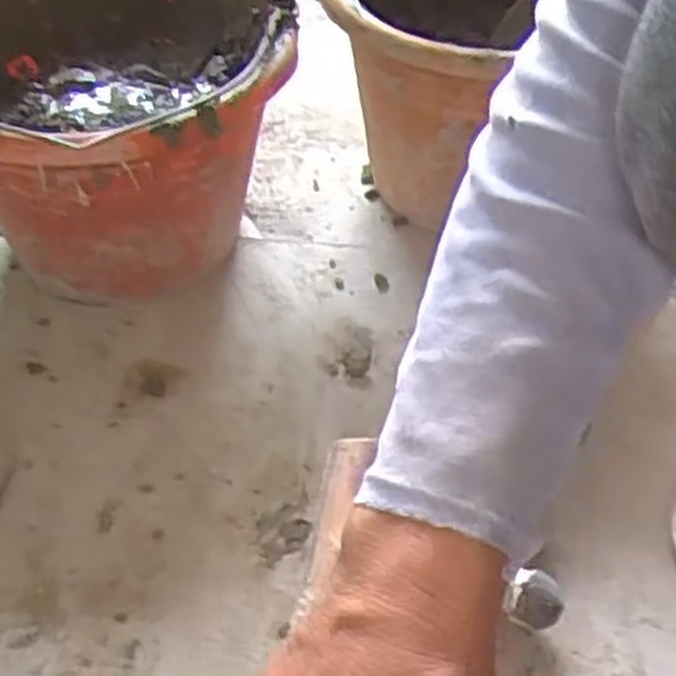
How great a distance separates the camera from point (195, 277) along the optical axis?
611 mm

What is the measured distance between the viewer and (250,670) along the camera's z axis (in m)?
0.448

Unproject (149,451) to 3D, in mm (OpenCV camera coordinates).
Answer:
(-107, 65, 529)

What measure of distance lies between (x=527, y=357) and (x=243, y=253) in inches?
15.02

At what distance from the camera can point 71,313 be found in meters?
0.596

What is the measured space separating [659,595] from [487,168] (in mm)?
285

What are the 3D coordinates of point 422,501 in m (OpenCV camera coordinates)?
(0.025, 0.048, 0.276)

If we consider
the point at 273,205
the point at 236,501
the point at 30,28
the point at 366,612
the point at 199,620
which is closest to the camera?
the point at 366,612

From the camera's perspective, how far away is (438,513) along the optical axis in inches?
10.75

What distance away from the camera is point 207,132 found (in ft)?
1.611

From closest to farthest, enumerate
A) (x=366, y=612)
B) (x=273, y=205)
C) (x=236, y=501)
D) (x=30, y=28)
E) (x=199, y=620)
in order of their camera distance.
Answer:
(x=366, y=612), (x=199, y=620), (x=236, y=501), (x=30, y=28), (x=273, y=205)

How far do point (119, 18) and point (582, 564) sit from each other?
17.72 inches

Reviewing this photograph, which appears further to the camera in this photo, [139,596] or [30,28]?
[30,28]

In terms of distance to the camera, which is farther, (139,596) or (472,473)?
(139,596)

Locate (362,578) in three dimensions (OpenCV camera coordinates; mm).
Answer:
(7, 72, 281)

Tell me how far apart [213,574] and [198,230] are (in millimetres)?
212

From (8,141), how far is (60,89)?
5.20 inches

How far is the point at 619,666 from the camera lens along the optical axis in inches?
18.07

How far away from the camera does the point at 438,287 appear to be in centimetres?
30.5

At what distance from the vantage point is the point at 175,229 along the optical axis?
22.16 inches

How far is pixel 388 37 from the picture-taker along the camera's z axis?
20.38 inches

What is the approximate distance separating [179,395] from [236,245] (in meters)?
0.120

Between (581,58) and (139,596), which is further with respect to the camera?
(139,596)
